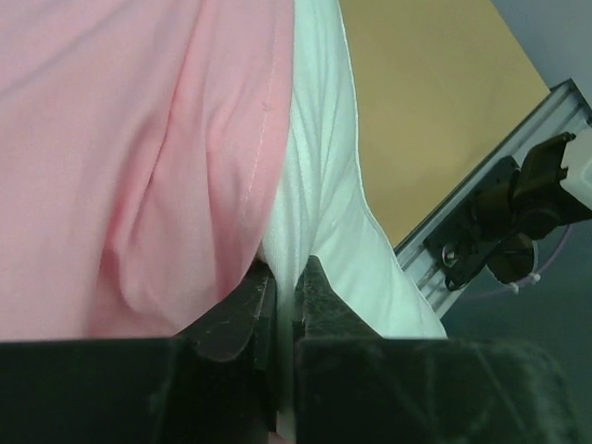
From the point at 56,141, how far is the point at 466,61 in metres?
0.547

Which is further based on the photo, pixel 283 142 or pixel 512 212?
pixel 512 212

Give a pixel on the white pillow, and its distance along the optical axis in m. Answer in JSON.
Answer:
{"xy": [321, 198], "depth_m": 0.150}

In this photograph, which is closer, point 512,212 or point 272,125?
point 272,125

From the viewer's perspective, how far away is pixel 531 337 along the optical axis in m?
0.528

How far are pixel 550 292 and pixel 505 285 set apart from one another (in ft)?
0.279

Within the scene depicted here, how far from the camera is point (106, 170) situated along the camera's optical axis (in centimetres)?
19.2

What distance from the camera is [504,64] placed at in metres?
0.608

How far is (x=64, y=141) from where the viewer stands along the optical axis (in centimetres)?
19.3

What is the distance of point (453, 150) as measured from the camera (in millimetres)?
534

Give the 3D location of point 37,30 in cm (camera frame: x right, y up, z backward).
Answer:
(-12.5, 9.2, -20.3)

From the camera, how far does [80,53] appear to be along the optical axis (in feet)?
0.657

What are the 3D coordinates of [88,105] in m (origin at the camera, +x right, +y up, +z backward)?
(-0.096, 0.055, -0.197)

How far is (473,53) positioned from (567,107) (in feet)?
0.637

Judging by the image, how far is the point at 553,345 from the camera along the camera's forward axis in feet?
1.772

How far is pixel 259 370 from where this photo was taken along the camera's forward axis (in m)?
0.073

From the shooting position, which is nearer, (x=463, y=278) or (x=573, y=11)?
(x=463, y=278)

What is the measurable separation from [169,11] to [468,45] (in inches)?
19.90
